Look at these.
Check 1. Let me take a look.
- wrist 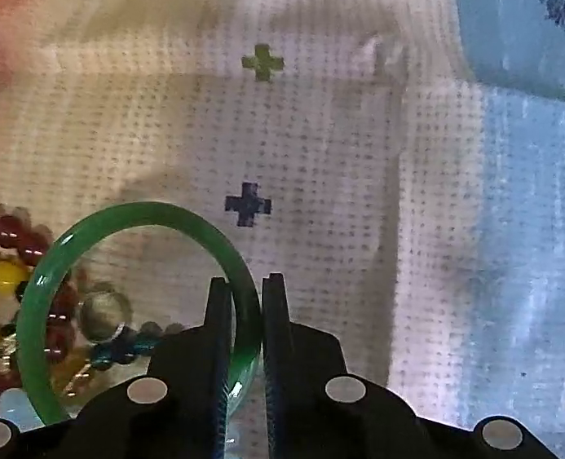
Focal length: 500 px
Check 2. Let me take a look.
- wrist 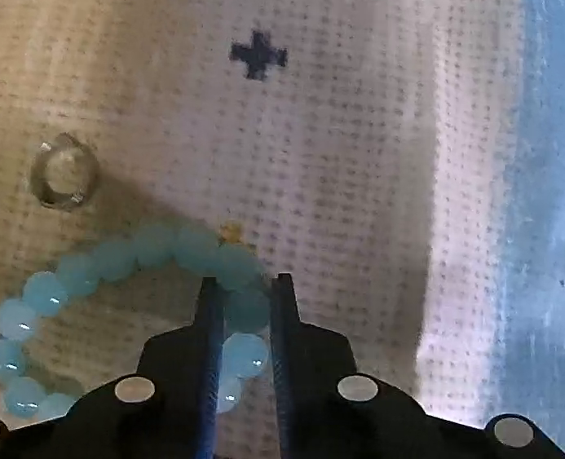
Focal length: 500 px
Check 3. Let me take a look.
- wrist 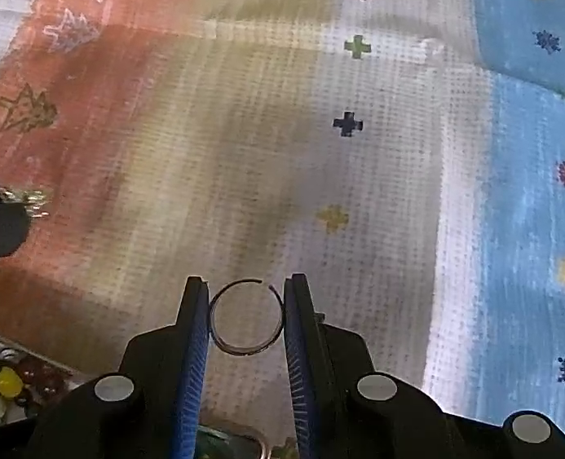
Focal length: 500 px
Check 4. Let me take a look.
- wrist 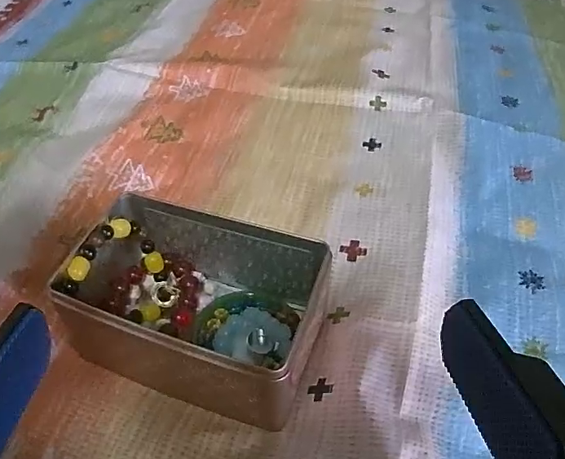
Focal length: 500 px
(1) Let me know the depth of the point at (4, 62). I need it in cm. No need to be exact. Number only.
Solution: 54
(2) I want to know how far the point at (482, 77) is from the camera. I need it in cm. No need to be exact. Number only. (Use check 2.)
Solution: 14
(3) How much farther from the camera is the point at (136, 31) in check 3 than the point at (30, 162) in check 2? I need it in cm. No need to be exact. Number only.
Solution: 17
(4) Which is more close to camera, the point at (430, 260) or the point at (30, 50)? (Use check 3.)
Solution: point at (430, 260)
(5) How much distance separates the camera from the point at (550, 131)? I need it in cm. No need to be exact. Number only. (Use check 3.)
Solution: 27
